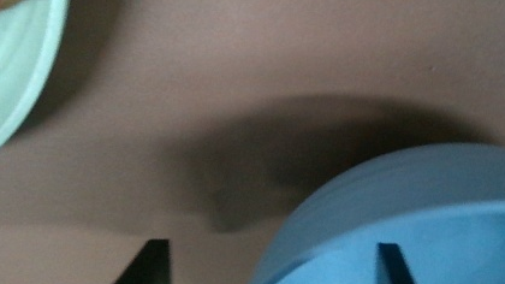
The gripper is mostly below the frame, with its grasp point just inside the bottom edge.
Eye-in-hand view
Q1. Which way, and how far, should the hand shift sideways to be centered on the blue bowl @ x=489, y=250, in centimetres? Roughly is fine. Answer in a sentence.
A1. The left/right gap between the gripper fingers and the blue bowl @ x=489, y=250 measures 8 centimetres to the right.

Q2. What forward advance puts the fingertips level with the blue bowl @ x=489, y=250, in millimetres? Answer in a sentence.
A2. Projected onto the approach axis, the distance from the fingertips to the blue bowl @ x=489, y=250 comes to 5 millimetres.

